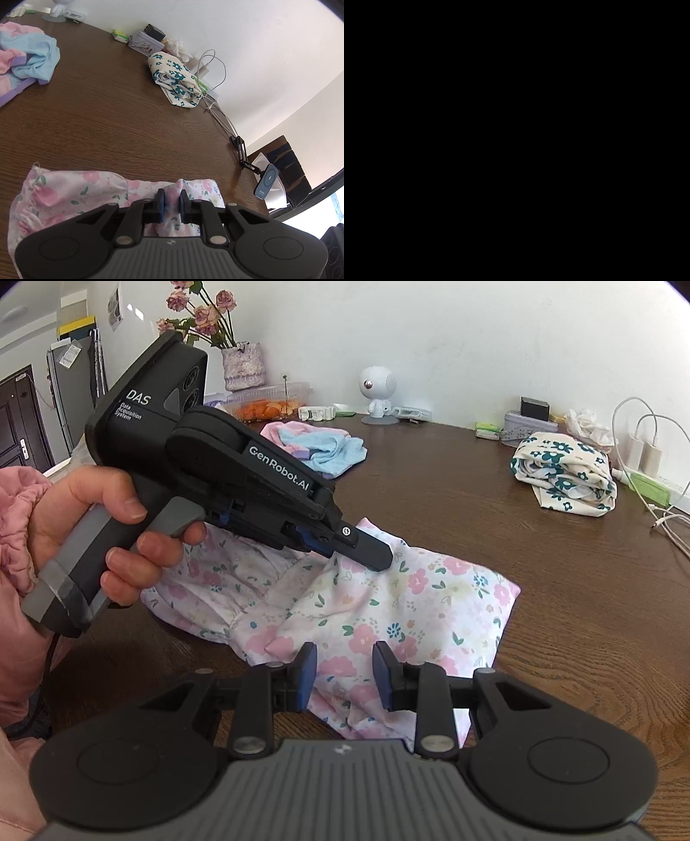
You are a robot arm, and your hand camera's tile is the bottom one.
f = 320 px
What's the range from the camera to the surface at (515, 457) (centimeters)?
36
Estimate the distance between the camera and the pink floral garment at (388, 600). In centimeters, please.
18
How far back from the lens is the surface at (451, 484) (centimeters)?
38
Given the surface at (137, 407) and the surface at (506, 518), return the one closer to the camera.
surface at (137, 407)
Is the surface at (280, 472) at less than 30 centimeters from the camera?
Yes
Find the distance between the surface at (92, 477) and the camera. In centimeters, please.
13
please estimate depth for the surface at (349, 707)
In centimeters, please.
14
